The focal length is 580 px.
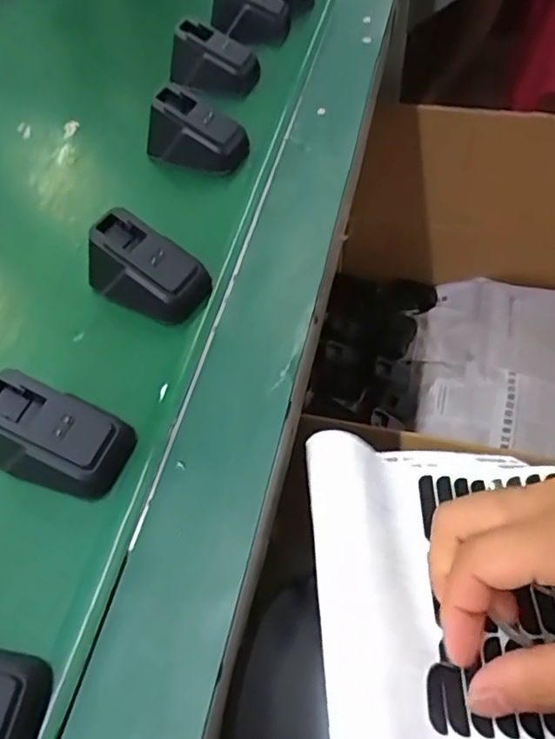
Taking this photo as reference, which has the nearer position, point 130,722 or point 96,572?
point 130,722

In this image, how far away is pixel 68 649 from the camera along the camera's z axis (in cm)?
24.0

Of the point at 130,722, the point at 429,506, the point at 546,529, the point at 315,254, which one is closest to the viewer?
the point at 546,529

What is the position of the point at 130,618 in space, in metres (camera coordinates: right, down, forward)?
(-0.061, 0.103, 0.239)

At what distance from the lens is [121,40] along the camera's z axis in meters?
1.108

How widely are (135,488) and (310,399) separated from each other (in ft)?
1.789

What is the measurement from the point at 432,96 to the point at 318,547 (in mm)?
2025

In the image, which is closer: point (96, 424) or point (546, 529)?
point (546, 529)

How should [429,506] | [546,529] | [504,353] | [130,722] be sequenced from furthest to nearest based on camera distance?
1. [504,353]
2. [429,506]
3. [130,722]
4. [546,529]

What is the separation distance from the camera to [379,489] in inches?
11.04

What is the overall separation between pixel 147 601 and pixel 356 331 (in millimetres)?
667

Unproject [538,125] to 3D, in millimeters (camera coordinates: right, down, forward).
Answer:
(308, -288, 678)

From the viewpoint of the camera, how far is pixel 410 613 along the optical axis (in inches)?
9.80

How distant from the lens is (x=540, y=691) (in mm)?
207

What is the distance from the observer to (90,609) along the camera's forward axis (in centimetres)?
24.7

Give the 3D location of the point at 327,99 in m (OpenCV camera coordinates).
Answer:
(0.039, -0.210, 0.447)

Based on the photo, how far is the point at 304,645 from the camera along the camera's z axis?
23.6 centimetres

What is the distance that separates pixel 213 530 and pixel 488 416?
57.0cm

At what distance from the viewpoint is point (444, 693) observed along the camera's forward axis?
0.754 feet

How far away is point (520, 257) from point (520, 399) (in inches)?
9.02

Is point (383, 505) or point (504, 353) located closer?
point (383, 505)

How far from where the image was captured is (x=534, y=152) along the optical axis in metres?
0.708

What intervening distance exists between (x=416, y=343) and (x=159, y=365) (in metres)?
0.626
